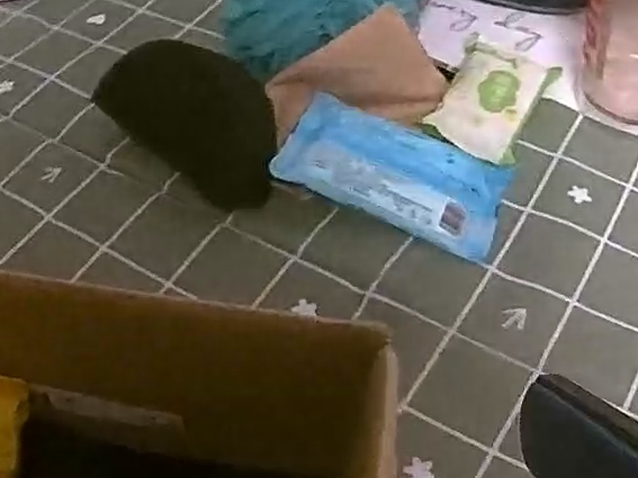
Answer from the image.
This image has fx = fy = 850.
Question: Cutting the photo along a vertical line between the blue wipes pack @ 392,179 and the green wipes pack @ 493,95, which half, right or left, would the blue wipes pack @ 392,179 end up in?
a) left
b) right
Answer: a) left

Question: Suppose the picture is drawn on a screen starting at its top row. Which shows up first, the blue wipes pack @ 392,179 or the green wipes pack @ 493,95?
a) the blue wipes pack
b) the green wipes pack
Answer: b) the green wipes pack

